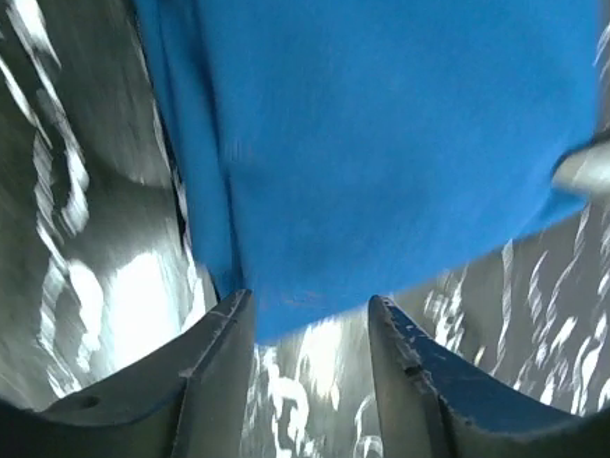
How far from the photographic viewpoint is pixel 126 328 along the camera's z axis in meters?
0.21

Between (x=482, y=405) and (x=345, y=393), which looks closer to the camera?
(x=482, y=405)

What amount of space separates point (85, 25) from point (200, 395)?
0.504 feet

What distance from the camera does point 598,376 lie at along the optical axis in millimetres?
395

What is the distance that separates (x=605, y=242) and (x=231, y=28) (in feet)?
0.98

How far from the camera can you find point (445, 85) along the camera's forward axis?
0.24 metres

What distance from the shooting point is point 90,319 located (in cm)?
20.7

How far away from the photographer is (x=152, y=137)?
206 millimetres

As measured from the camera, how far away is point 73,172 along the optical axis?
0.20m

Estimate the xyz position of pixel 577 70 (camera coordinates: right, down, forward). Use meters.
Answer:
(0.142, -0.082, 0.279)

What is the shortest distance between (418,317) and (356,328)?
40mm

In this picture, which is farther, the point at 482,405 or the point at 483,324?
the point at 483,324

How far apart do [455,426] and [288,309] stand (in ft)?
0.56

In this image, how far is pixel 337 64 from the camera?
0.21 metres

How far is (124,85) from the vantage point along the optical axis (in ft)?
0.65

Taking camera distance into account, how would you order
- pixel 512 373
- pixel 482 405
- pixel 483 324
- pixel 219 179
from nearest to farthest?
pixel 482 405 < pixel 219 179 < pixel 483 324 < pixel 512 373

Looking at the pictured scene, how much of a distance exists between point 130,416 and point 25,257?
0.481 feet

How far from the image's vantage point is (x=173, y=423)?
2.75 inches

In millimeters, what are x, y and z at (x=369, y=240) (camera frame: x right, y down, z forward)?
(28, 5, 240)

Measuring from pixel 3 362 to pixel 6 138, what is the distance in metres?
0.08

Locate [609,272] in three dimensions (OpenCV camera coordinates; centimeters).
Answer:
(21.5, 3.1, 37.6)

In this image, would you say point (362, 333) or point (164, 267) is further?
point (362, 333)

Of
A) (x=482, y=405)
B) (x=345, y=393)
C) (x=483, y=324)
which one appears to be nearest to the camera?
(x=482, y=405)
